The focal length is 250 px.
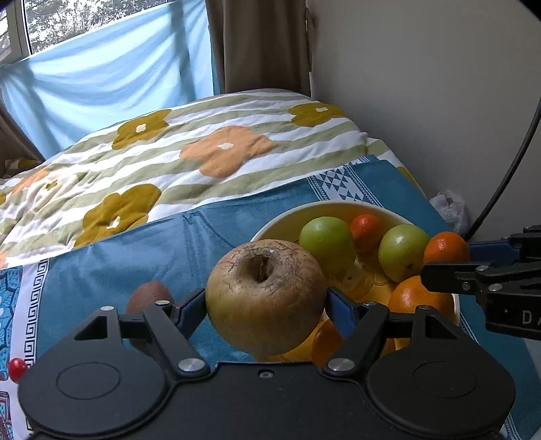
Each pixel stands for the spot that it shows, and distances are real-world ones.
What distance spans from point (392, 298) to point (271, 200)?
0.185 metres

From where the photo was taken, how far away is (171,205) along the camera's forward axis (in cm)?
58.8

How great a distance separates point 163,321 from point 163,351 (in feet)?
0.065

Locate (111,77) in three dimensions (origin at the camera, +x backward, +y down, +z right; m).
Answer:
(-1.011, -0.790, -0.847)

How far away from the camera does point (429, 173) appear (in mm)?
762

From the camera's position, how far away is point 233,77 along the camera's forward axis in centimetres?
118.0

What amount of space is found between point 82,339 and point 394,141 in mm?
1048

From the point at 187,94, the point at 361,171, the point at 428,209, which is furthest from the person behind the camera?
the point at 187,94

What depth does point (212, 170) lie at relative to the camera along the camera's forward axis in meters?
0.682

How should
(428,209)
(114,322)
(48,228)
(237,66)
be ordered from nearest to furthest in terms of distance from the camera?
(114,322), (428,209), (48,228), (237,66)

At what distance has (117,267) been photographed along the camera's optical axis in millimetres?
246

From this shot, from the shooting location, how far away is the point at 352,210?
25.2 centimetres

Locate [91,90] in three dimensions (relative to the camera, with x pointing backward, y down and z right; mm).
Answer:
(-998, -728, -969)

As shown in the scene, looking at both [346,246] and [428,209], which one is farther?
[428,209]

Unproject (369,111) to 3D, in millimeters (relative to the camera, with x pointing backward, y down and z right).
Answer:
(-942, -464, 418)

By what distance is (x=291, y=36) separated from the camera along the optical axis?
3.570 feet

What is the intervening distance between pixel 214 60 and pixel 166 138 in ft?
2.102

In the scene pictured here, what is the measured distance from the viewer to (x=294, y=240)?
0.248m

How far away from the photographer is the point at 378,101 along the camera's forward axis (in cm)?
87.2

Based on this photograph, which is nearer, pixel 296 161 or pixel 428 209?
pixel 428 209

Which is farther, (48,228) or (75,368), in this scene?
(48,228)

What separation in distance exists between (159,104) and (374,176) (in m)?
1.342

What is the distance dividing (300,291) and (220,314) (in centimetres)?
4.1
